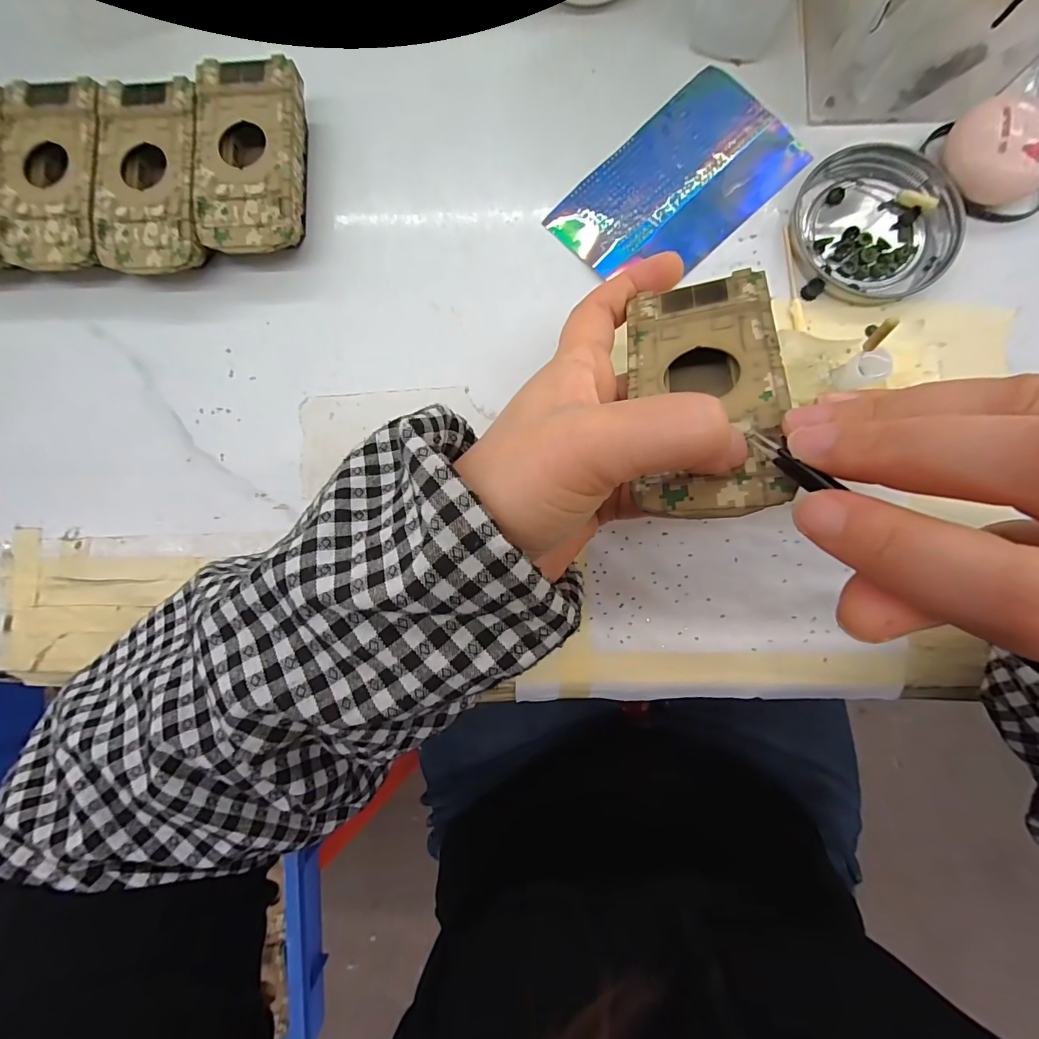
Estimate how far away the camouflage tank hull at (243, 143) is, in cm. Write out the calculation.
Endpoints: (250, 60), (250, 255)
True size ≈ 10.2 cm
Size in pixels = 255 - 60 = 195 px
Focal length ≈ 440 px
Depth = focal length · true size / size in pixels = 440 · 10.2 / 195 = 23.0 cm
